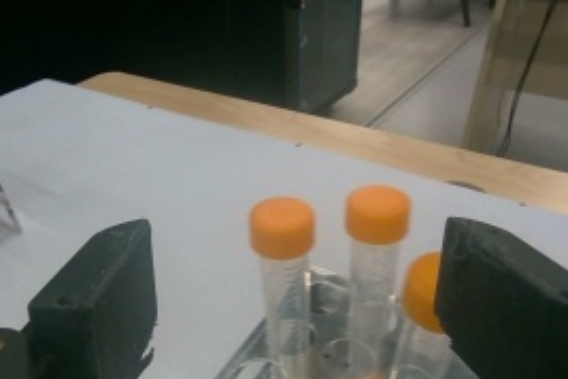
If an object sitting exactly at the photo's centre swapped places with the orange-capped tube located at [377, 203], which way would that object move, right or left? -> right
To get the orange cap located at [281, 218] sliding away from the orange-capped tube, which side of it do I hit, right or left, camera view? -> right
